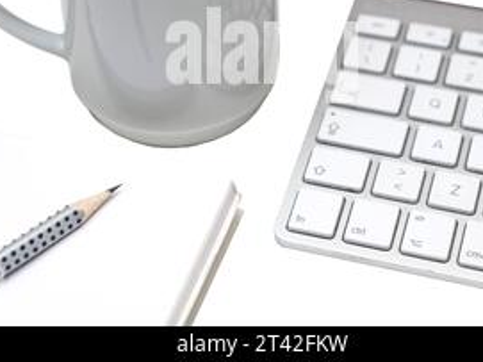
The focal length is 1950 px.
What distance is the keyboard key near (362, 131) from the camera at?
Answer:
about 0.686 metres
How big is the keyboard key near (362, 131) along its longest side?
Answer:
about 0.030 metres
